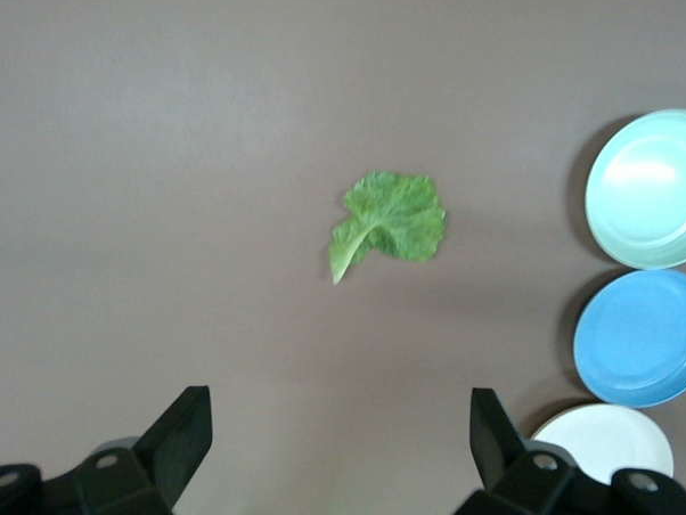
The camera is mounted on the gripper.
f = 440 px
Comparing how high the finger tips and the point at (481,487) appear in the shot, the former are higher.
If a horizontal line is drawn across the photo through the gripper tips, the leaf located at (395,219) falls above it.
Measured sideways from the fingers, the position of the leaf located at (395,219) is 2 inches to the right.
